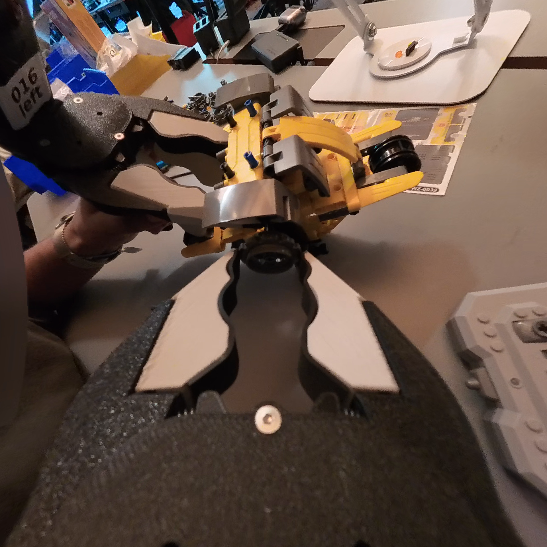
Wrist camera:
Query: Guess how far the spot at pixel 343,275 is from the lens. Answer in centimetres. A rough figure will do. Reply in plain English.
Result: The spot at pixel 343,275 appears at a camera distance of 21 cm.
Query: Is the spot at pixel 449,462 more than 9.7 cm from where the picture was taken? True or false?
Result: False
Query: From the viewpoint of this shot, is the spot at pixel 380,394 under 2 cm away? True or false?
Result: False
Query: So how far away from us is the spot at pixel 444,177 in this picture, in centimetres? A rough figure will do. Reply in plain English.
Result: In this image, the depth of the spot at pixel 444,177 is roughly 22 cm.
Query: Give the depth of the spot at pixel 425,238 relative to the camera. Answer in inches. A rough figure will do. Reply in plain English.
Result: The spot at pixel 425,238 lies at roughly 8 in from the camera.
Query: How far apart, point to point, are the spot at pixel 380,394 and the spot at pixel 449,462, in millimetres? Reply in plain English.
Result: The distance from the spot at pixel 380,394 to the spot at pixel 449,462 is 17 mm.
